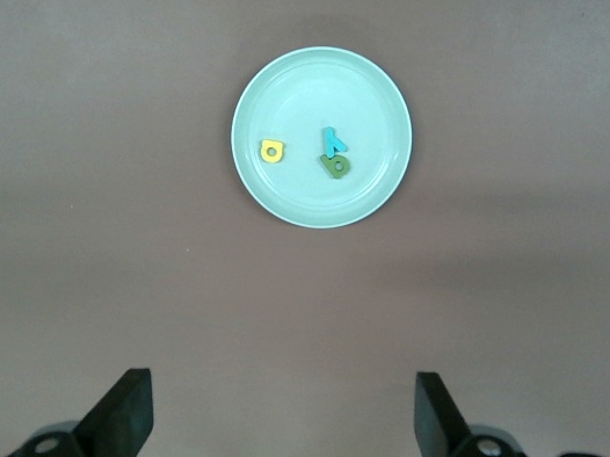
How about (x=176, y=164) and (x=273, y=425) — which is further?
(x=273, y=425)

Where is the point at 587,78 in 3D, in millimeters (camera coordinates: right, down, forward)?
(318, -169, 489)

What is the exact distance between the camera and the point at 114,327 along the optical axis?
1.941 feet

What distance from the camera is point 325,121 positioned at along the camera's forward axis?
1.658ft

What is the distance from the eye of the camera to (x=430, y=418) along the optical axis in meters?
0.13

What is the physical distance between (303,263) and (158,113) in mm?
246

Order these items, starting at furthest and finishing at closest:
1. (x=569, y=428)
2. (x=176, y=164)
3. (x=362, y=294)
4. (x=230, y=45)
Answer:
(x=569, y=428) → (x=362, y=294) → (x=176, y=164) → (x=230, y=45)

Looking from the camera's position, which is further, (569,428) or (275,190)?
(569,428)

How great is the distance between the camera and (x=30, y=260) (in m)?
0.57

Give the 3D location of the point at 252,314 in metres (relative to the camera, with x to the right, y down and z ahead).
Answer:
(-0.067, 0.111, 0.581)

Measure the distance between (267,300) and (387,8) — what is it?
14.60 inches

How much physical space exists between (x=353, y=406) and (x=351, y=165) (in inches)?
13.03

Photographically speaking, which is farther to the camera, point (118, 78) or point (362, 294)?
point (362, 294)

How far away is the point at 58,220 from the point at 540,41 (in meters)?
0.60

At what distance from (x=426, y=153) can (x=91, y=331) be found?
482 mm

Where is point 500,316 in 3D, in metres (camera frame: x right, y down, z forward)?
(0.252, 0.113, 0.572)

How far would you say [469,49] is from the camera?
19.08 inches

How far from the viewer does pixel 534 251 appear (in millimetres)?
547

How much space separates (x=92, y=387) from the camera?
617mm

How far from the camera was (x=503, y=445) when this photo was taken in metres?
0.10

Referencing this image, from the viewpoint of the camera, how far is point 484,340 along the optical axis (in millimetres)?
582

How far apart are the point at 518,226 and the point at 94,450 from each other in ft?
1.74

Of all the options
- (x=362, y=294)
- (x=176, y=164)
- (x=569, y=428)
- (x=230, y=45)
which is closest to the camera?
(x=230, y=45)
